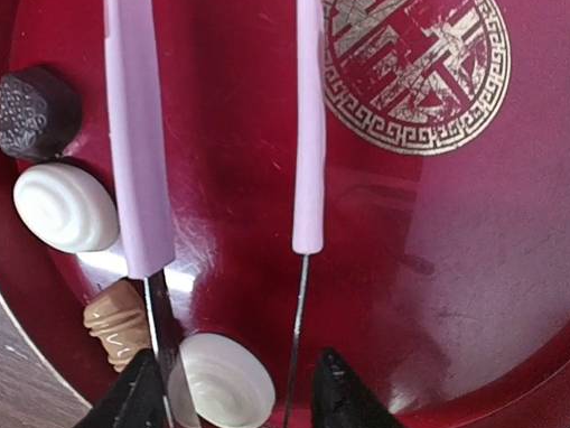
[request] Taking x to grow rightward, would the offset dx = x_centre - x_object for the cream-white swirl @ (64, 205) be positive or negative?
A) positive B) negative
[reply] A
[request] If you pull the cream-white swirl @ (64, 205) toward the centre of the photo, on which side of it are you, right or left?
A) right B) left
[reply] A
